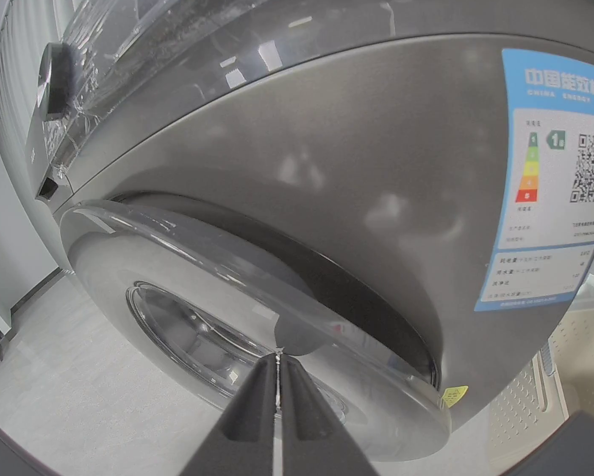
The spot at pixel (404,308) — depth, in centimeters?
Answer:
The depth is 10.9 centimeters.
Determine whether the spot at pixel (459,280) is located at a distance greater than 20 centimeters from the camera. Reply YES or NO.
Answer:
NO
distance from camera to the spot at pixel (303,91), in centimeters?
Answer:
That's 6.6 centimeters.
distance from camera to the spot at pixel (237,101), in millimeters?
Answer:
It's roughly 73 millimeters from the lens.
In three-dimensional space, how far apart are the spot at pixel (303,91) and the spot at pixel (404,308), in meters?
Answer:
That's roughly 0.110 meters.
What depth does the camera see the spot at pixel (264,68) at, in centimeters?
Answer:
Around 6.3 centimeters.
